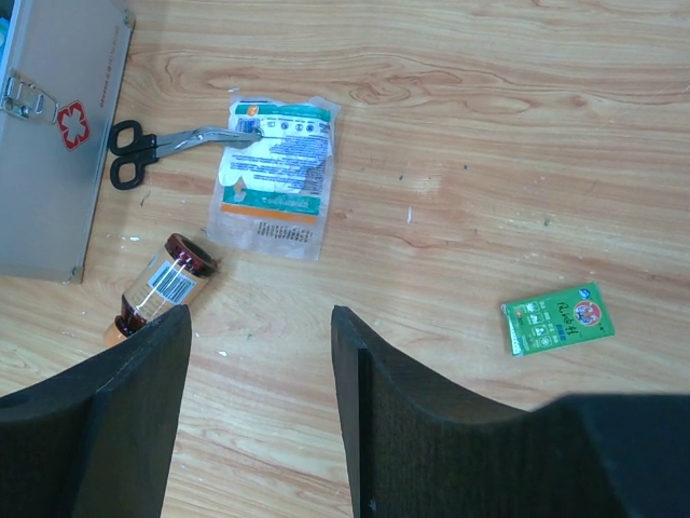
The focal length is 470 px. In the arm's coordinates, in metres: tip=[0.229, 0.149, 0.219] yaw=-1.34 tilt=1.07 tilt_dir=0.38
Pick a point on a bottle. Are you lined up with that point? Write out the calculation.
Bottle: pixel (179, 272)
Spot straight below the gripper: (342, 331)
Gap right in the image ≈ -0.112 m
Gap up in the image ≈ 0.042 m
Image right, in the arm's axes = (cos(yaw), sin(yaw)) = (cos(-1.34), sin(-1.34)) = (0.229, -0.973)
Image up, in the arm's axes = (-sin(yaw), cos(yaw)) = (0.973, 0.229)
Move = gap right · image right + gap up · image up = -0.112 · (0.229, -0.973) + 0.042 · (0.973, 0.229) = (0.015, 0.119) m
Target = tip + move = (0.229, 0.149) + (0.015, 0.119) = (0.244, 0.268) m
Distance to move = √(0.015² + 0.119²) = 0.120 m
Lined up (within 0.02 m)? 0.120 ≥ 0.02, so no
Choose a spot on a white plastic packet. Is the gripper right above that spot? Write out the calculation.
White plastic packet: pixel (274, 182)
Spot straight below the gripper: (342, 331)
Gap right in the image ≈ -0.050 m
Gap up in the image ≈ 0.115 m
Image right, in the arm's axes = (cos(yaw), sin(yaw)) = (cos(-1.34), sin(-1.34)) = (0.229, -0.973)
Image up, in the arm's axes = (-sin(yaw), cos(yaw)) = (0.973, 0.229)
Move = gap right · image right + gap up · image up = -0.050 · (0.229, -0.973) + 0.115 · (0.973, 0.229) = (0.100, 0.075) m
Target = tip + move = (0.229, 0.149) + (0.100, 0.075) = (0.329, 0.224) m
Distance to move = √(0.100² + 0.075²) = 0.125 m
Lined up (within 0.02 m)? 0.125 ≥ 0.02, so no
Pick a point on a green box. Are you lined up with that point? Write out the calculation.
Green box: pixel (560, 318)
Spot straight below the gripper: (342, 331)
Gap right in the image ≈ 0.140 m
Gap up in the image ≈ 0.007 m
Image right, in the arm's axes = (cos(yaw), sin(yaw)) = (cos(-1.34), sin(-1.34)) = (0.229, -0.973)
Image up, in the arm's axes = (-sin(yaw), cos(yaw)) = (0.973, 0.229)
Move = gap right · image right + gap up · image up = 0.140 · (0.229, -0.973) + 0.007 · (0.973, 0.229) = (0.039, -0.135) m
Target = tip + move = (0.229, 0.149) + (0.039, -0.135) = (0.268, 0.014) m
Distance to move = √(0.039² + (-0.135)²) = 0.141 m
Lined up (within 0.02 m)? 0.141 ≥ 0.02, so no
